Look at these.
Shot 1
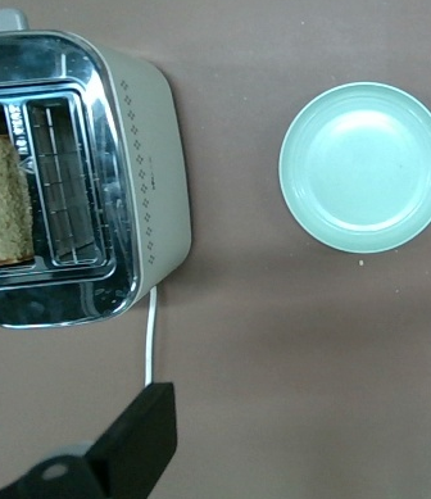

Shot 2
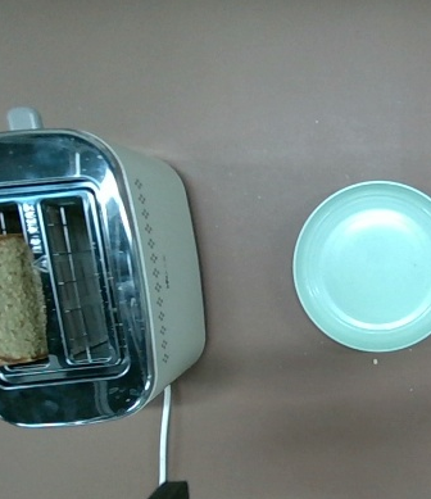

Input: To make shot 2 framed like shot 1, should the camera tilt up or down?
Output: down
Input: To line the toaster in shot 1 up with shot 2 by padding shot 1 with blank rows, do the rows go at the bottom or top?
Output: top
